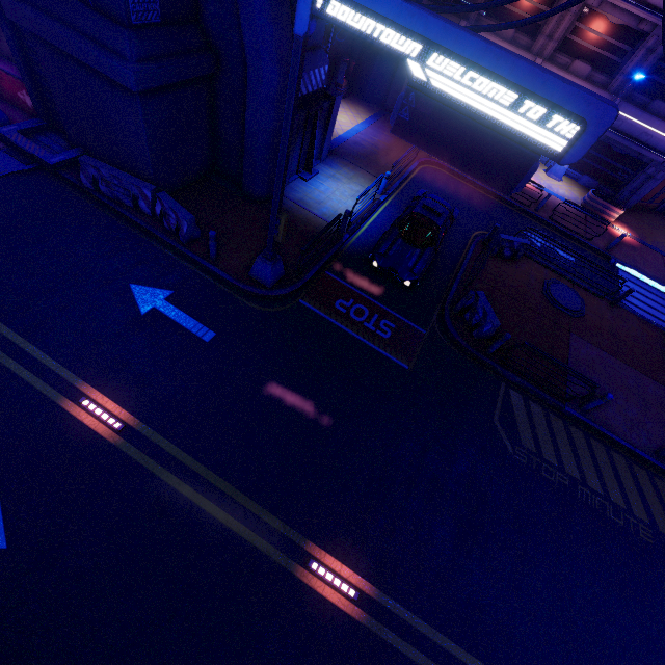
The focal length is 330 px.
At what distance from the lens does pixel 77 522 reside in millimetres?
6410

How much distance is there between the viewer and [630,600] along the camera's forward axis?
830cm

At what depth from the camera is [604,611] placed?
7.99m

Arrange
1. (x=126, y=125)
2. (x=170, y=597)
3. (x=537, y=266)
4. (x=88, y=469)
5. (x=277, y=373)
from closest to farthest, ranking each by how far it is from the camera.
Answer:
(x=170, y=597) → (x=88, y=469) → (x=277, y=373) → (x=126, y=125) → (x=537, y=266)

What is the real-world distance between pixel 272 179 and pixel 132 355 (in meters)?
8.20

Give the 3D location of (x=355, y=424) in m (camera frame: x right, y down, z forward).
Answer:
(0.63, 2.50, 9.02)

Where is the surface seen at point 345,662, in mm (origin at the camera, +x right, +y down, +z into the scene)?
(245, 6232, 6281)

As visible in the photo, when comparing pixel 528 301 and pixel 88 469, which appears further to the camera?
pixel 528 301

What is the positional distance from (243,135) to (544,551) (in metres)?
15.4

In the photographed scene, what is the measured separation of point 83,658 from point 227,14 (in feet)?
48.7

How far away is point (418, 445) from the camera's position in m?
9.16

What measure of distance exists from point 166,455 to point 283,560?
338 centimetres

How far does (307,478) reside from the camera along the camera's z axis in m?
7.93

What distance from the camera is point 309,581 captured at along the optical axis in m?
6.83

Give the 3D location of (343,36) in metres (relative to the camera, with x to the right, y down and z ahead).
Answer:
(0.62, -16.68, 18.77)

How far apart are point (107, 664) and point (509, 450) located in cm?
1015

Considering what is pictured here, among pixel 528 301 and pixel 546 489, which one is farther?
pixel 528 301

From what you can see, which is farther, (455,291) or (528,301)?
(528,301)

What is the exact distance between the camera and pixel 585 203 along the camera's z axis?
68.1 feet

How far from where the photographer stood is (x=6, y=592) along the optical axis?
5664mm

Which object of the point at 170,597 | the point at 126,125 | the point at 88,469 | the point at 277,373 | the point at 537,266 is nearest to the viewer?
the point at 170,597

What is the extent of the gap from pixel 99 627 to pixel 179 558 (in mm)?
1436

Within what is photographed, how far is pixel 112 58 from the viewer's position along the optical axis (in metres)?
8.35
